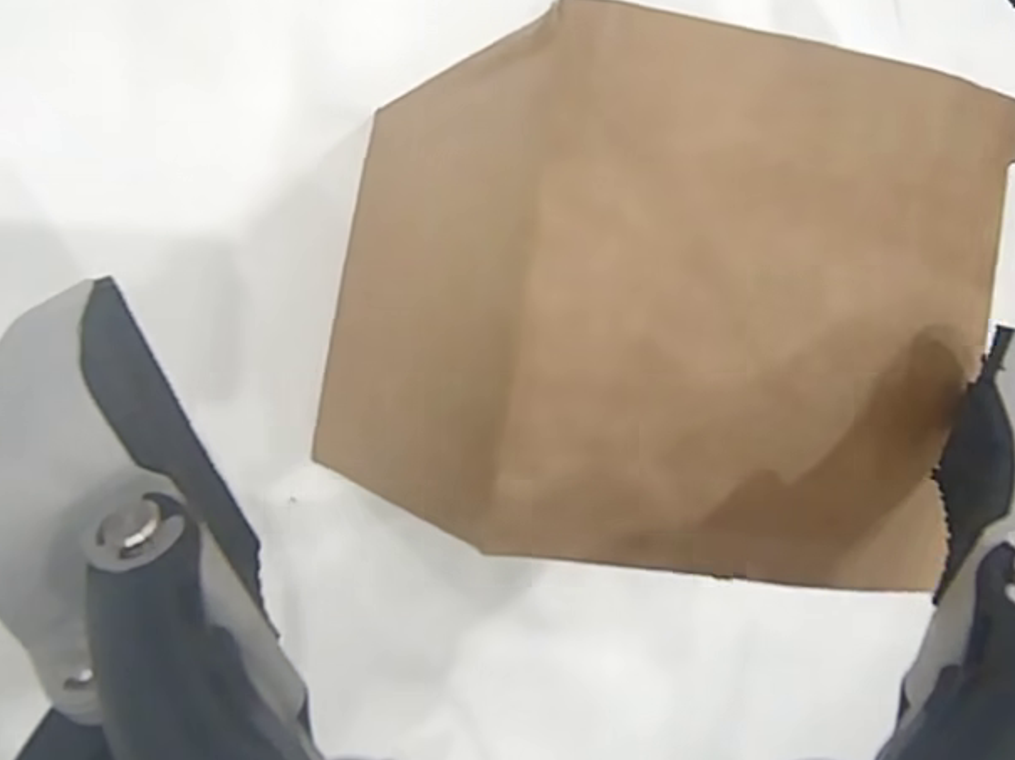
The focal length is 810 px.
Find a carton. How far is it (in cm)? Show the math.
Location: (673, 294)
Edges: (612, 564), (719, 22)
Size in pixels = sqrt((719 - 612)^2 + (564 - 22)^2) = 552 px
True size ≈ 7.5 cm
Depth = focal length * true size / size in pixels = 810 * 7.5 / 552 = 11.0 cm
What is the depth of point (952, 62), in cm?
31.1
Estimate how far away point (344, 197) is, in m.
0.171
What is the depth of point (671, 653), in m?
0.225
